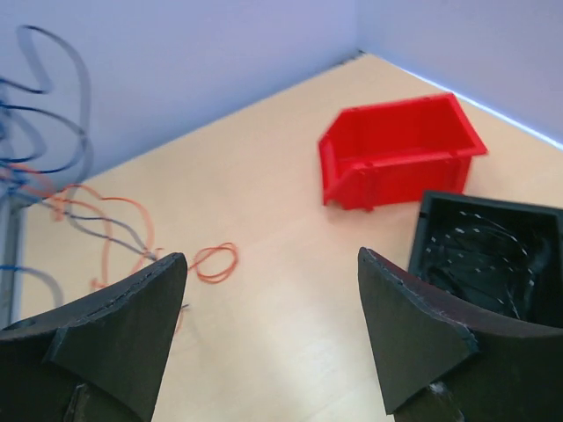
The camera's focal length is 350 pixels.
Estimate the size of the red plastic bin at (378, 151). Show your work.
Real span: about 18.6 cm
Opposite edges: (321, 165), (481, 140)
Span in the image = sqrt((481 - 321)^2 + (165 - 140)^2) = 162 px
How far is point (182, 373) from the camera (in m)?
0.347
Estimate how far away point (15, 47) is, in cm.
49.4
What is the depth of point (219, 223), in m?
0.473
